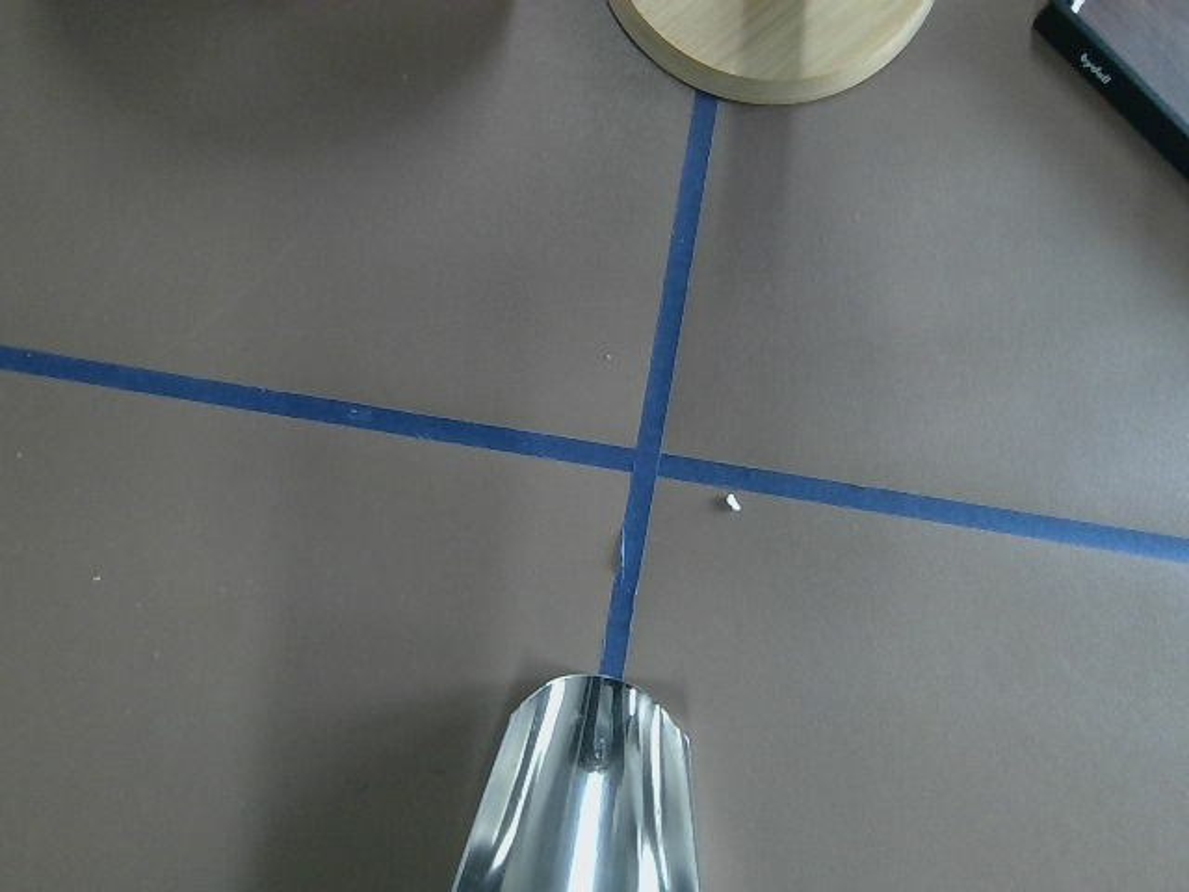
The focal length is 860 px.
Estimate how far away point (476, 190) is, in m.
0.36
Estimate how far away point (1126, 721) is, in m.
0.35
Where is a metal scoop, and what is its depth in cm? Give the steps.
Pixel: (587, 800)
Endpoints: (487, 783), (690, 783)
Size in the image = 690 - 487 = 203 px
Physical size ≈ 8.0 cm
Depth = focal length * physical size / size in the image = 860 * 8.0 / 203 = 33.9 cm
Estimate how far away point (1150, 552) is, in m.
0.36
